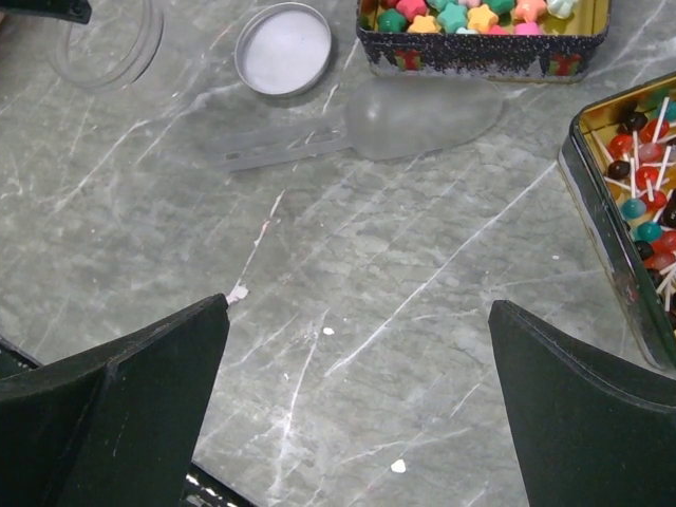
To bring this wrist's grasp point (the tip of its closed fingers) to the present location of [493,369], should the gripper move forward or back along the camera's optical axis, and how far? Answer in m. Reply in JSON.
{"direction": "forward", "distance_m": 0.158}

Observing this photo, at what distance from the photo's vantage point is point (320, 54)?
38.5 centimetres

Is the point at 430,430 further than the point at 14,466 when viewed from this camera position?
Yes

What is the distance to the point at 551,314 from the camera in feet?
1.00

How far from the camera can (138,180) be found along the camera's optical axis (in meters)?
0.41

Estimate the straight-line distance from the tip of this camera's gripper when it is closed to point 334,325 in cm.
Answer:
19.8

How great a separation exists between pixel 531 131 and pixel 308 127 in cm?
17.4

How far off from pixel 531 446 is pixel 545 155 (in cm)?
26.9

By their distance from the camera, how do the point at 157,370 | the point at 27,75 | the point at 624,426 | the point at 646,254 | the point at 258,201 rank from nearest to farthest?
1. the point at 624,426
2. the point at 157,370
3. the point at 646,254
4. the point at 258,201
5. the point at 27,75

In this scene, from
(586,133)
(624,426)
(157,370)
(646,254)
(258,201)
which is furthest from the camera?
(258,201)

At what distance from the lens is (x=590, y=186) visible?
10.79 inches

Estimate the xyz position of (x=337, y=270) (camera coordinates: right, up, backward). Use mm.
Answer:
(0, -13, -351)

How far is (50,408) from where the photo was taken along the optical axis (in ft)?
0.24

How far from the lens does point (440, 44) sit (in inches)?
12.32

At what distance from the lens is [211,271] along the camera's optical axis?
37.9 cm

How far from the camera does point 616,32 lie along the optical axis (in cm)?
32.4

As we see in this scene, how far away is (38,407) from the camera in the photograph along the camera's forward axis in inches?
2.77

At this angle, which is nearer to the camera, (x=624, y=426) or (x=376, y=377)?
(x=624, y=426)

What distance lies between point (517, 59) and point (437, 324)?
0.642 ft

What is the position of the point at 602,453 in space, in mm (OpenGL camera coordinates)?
(44, -33, -73)

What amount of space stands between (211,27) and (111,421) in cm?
41.6

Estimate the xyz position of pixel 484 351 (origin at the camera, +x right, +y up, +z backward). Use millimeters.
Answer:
(102, -68, -311)

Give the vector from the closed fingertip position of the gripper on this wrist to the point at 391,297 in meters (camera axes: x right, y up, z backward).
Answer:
(0.034, -0.014, -0.187)

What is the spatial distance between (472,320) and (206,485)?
0.762ft

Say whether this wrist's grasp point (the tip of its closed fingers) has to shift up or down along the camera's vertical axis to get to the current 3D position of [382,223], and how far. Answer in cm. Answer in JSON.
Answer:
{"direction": "up", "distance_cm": 4.1}

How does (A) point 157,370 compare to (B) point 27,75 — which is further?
(B) point 27,75

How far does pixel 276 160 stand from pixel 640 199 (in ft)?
0.89
